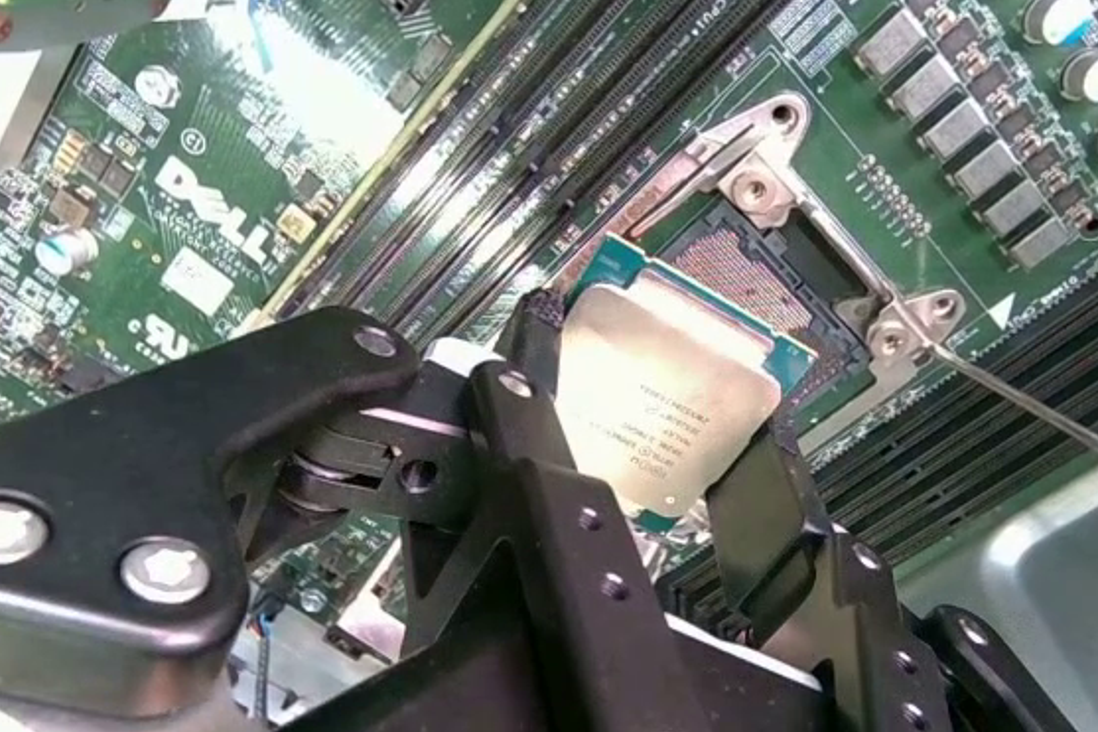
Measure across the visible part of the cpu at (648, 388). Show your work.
Real size ≈ 4.3 cm
Opposite edges: (560, 335), (746, 447)
Size in the image = √((746 - 560)² + (447 - 335)²) = 217 px
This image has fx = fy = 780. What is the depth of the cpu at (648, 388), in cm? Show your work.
Depth = focal length · real size / size in the image = 780 · 4.3 / 217 = 15.5 cm
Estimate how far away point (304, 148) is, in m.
0.160
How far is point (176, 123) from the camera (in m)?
0.158
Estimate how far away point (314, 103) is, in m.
0.155
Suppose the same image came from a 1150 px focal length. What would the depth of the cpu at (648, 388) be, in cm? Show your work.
Depth = focal length · real size / size in the image = 1150 · 4.3 / 217 = 22.8 cm
